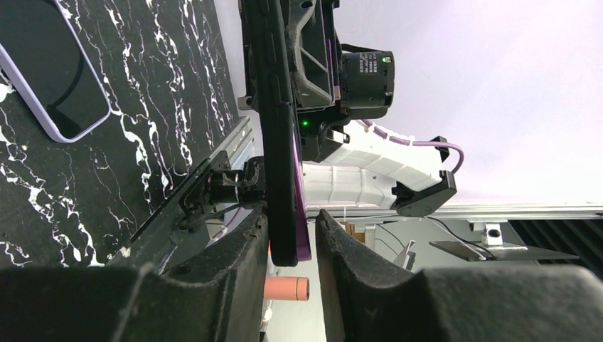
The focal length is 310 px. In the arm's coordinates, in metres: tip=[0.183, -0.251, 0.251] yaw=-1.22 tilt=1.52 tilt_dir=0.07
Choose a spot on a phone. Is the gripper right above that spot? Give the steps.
Phone: at (45, 63)
Spot straight below the gripper: left of the picture
Offset right in the picture ≈ 0.021 m
Offset up in the picture ≈ 0.147 m
Picture right, in the arm's axes = (cos(yaw), sin(yaw)) = (cos(-1.22), sin(-1.22)) = (0.344, -0.939)
Picture up, in the arm's axes = (-sin(yaw), cos(yaw)) = (0.939, 0.344)
Move = offset right × picture right + offset up × picture up = 0.021 × (0.344, -0.939) + 0.147 × (0.939, 0.344) = (0.145, 0.031) m
New position = tip + move = (0.183, -0.251) + (0.145, 0.031) = (0.328, -0.220) m
Distance to move = √(0.145² + 0.031²) = 0.148 m
Lined up (within 0.02 m)? 0.148 ≥ 0.02, so no
